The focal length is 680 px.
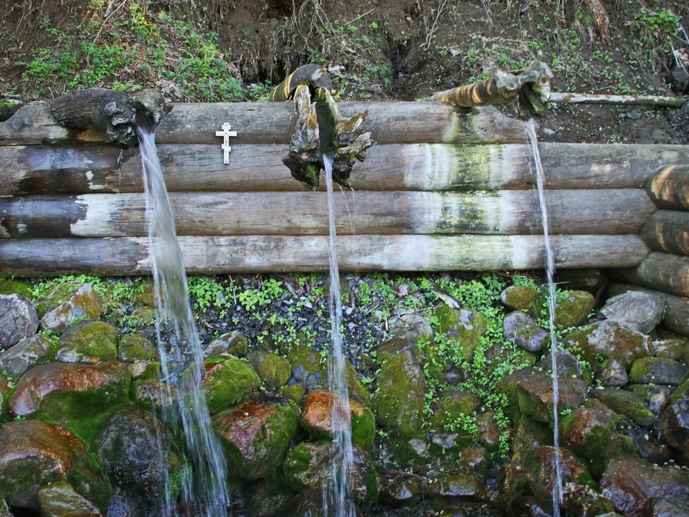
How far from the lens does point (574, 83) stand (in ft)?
32.3

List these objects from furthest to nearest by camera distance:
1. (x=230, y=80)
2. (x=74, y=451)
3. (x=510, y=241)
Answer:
(x=230, y=80)
(x=510, y=241)
(x=74, y=451)

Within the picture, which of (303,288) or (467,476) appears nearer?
(467,476)

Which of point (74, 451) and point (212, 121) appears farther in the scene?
point (212, 121)

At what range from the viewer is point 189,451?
17.2ft

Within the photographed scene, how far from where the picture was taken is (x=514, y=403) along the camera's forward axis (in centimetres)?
577

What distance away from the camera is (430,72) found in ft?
32.5

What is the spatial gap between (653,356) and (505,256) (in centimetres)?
161

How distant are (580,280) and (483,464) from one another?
2.68 meters

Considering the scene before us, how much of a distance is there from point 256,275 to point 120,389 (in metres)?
1.84

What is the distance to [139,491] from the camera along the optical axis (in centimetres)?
503

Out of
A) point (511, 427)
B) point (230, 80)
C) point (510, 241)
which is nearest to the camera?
point (511, 427)

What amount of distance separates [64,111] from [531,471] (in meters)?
4.97

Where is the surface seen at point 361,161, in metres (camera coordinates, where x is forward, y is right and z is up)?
(6.38, 0.16, 0.91)

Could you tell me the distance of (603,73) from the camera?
10004mm

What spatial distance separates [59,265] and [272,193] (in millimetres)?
2106

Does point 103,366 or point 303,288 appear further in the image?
point 303,288

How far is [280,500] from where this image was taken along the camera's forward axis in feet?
17.0

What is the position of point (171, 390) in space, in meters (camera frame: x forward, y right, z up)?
(5.34, -1.36, -1.04)

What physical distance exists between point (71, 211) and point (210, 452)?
2.70 m

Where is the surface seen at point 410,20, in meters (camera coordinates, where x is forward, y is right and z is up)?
(10.61, 1.03, 3.73)

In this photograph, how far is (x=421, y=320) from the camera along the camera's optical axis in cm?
636

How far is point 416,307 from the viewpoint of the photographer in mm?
6546
